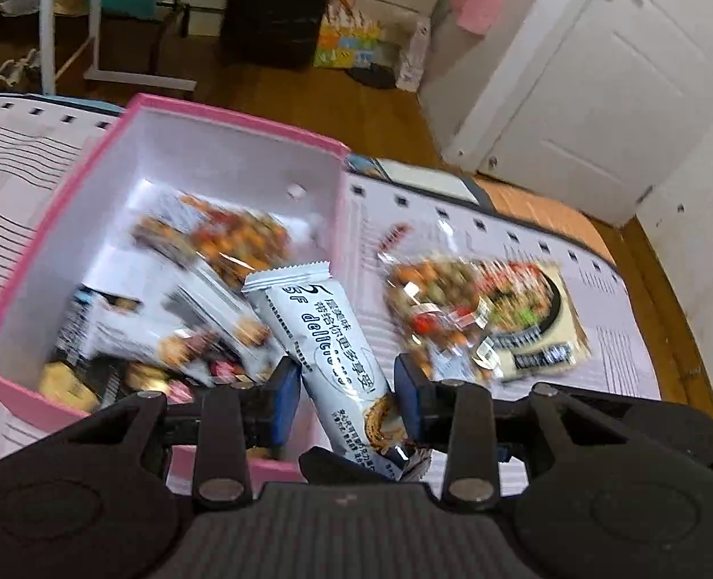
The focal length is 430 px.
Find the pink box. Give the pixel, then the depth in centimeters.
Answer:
[24, 263], 20.7 centimeters

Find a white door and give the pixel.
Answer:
(607,86)

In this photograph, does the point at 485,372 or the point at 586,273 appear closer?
the point at 485,372

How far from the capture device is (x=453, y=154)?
1.39 metres

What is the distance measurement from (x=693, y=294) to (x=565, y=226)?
3.943 ft

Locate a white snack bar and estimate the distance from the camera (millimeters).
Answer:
[321, 354], 140 millimeters

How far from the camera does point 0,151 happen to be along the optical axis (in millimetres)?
342

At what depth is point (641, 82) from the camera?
3.589 ft

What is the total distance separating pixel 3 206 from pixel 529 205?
0.70 meters

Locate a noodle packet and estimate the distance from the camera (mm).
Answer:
[538,320], 417 mm

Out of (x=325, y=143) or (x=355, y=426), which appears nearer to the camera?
(x=355, y=426)

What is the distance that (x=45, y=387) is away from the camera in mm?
246

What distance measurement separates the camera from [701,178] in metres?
1.26

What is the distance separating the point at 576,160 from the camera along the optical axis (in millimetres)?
1395

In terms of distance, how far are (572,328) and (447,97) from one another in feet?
4.06

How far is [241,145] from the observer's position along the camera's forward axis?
0.37m

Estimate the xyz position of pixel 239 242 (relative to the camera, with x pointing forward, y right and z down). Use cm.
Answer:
(36.1, -10.1, -4.0)

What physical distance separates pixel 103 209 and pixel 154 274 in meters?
0.07

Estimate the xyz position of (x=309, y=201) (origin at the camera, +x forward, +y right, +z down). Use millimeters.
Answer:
(418, -47, -88)

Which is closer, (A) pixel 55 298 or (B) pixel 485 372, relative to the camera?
(A) pixel 55 298

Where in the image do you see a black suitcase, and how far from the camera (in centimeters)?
[281, 0], 118.8 centimeters

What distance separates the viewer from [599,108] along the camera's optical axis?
3.942 feet
